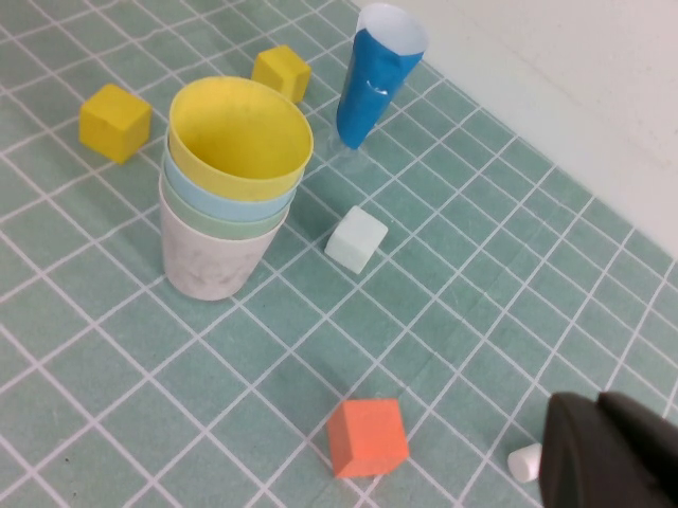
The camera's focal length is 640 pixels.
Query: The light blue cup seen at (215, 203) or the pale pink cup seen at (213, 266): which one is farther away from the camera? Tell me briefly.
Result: The pale pink cup is the more distant one.
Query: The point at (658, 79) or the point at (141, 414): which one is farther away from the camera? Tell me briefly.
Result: The point at (658, 79) is the more distant one.
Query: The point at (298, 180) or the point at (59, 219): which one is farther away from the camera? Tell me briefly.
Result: The point at (59, 219) is the more distant one.
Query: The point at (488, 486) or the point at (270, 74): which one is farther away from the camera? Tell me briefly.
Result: The point at (270, 74) is the more distant one.
